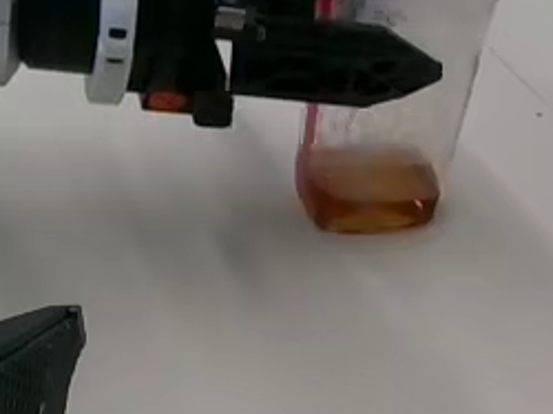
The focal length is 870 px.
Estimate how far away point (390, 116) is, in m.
0.34
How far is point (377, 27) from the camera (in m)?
0.31
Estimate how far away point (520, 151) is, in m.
0.42
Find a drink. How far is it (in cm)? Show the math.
Position in the image: (357, 189)
Edge pixels: (297, 189), (439, 189)
Size in the image = 439 - 297 = 142 px
Physical size ≈ 6.0 cm
Depth = focal length * physical size / size in the image = 870 * 6.0 / 142 = 36.8 cm
